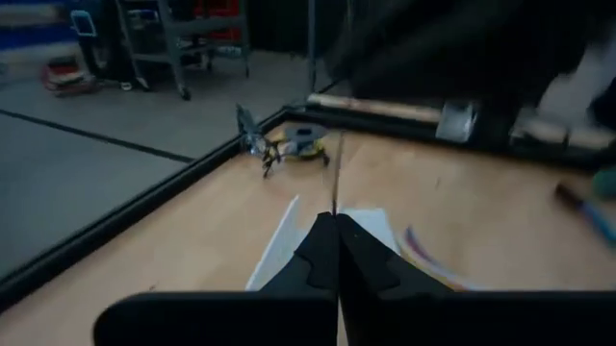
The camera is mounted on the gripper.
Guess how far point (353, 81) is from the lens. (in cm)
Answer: 12.8
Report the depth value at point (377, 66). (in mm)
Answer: 122
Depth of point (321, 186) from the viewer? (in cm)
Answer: 41.8
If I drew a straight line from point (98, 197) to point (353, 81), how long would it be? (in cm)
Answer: 197.3
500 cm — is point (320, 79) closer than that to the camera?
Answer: yes
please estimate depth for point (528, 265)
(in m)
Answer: 0.297
